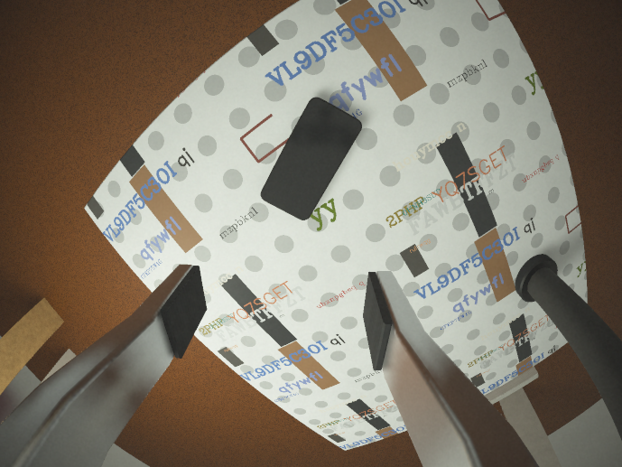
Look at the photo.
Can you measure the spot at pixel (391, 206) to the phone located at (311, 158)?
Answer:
about 4.9 inches
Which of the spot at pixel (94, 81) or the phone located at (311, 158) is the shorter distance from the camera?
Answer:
the phone located at (311, 158)
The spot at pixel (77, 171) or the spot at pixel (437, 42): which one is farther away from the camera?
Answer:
the spot at pixel (77, 171)
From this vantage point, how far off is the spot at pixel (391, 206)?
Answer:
about 15.2 inches
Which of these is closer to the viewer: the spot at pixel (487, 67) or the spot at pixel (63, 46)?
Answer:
the spot at pixel (487, 67)
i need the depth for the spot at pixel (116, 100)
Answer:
about 44.4 inches
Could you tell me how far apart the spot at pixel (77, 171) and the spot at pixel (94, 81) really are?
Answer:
about 20.1 inches
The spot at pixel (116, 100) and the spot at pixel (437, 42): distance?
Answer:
about 57.0 inches
